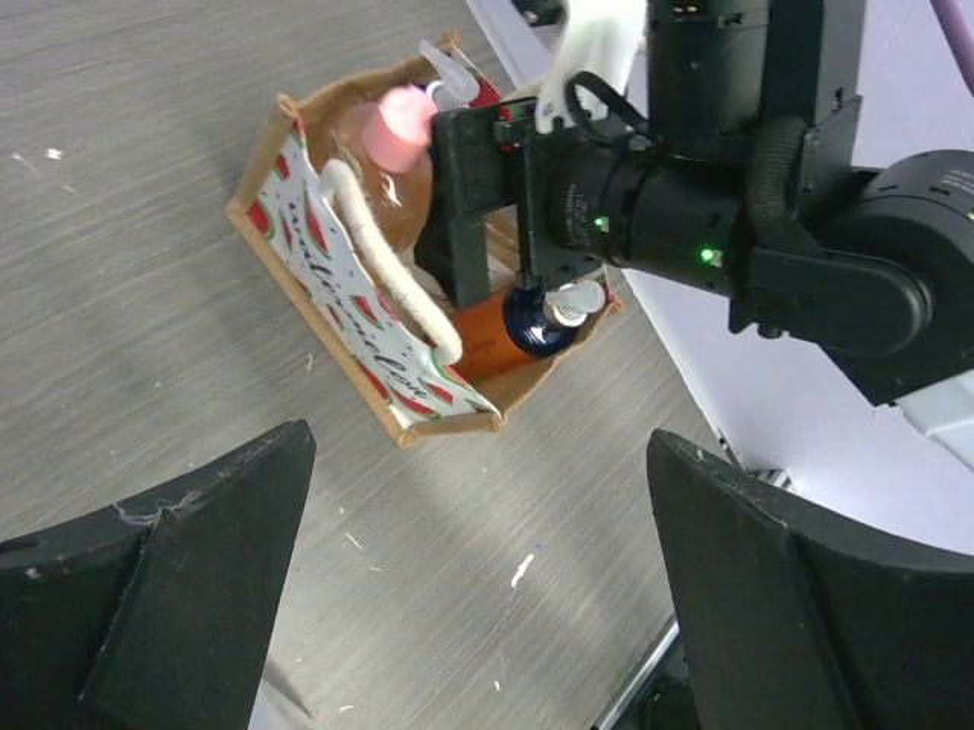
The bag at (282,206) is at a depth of thirty-nine centimetres.
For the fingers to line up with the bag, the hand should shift thirteen centimetres left.
